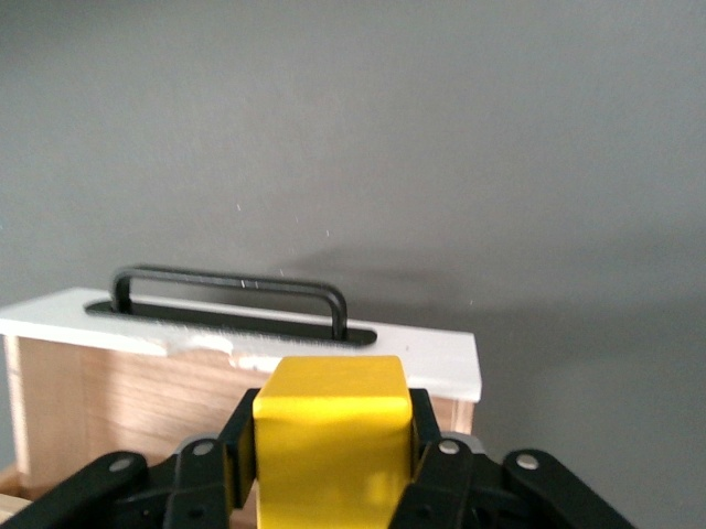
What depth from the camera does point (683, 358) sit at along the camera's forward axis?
37.4 centimetres

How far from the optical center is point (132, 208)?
1.437ft

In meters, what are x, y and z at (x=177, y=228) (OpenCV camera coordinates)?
(-0.182, -0.038, 0.434)

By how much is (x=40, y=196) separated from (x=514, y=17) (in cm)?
49.8

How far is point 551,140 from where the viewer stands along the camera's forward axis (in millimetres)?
356

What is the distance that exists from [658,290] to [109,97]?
0.54 meters

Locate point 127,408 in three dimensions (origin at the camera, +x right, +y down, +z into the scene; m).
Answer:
(-0.188, 0.117, 0.348)

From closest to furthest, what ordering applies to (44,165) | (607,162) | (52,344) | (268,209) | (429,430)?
(429,430), (52,344), (607,162), (268,209), (44,165)

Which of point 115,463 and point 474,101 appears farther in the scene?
point 474,101

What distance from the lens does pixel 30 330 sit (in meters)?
0.27

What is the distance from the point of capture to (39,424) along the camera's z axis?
0.32 metres

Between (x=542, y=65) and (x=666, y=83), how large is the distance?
0.10m

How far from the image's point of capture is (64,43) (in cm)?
41.5

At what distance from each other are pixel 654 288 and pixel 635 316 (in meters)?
0.03

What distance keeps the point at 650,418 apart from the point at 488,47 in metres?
0.36

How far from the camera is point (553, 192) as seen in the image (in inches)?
14.33

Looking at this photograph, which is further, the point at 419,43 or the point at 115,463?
the point at 419,43

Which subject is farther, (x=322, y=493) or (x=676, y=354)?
(x=676, y=354)

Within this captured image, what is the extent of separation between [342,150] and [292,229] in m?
0.09

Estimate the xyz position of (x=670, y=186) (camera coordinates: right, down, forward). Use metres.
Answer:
(0.259, -0.065, 0.348)

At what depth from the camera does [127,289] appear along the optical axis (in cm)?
29.4

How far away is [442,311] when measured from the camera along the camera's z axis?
15.83 inches

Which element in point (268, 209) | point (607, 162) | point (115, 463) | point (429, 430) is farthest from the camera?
point (268, 209)
